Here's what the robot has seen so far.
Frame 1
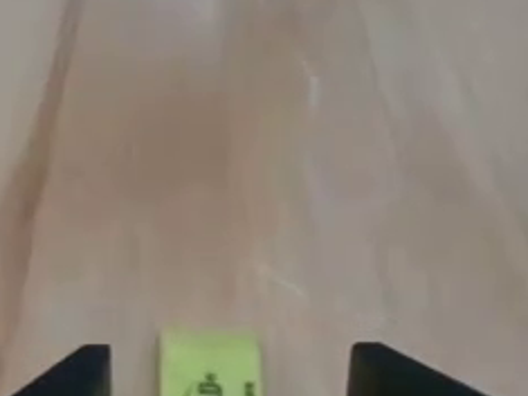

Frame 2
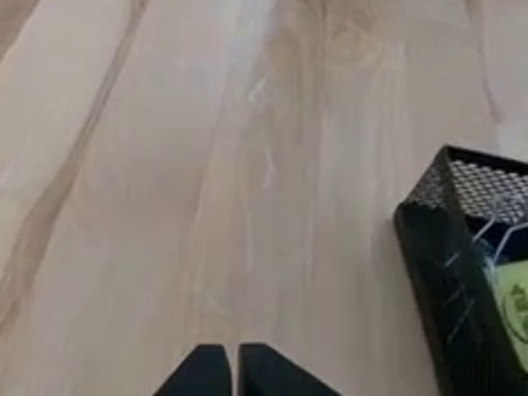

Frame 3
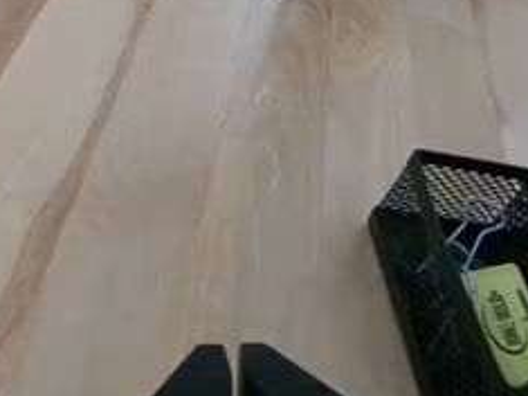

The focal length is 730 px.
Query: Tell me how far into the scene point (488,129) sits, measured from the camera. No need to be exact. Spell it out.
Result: fifteen inches
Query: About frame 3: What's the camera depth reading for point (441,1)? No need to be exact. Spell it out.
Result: nineteen inches
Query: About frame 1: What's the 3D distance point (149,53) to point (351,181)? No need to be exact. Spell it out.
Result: three inches
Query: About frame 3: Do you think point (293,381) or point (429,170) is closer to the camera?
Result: point (293,381)
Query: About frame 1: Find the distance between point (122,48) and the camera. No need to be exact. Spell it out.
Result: nine inches
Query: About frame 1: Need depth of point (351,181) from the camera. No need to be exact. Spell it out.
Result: eight inches
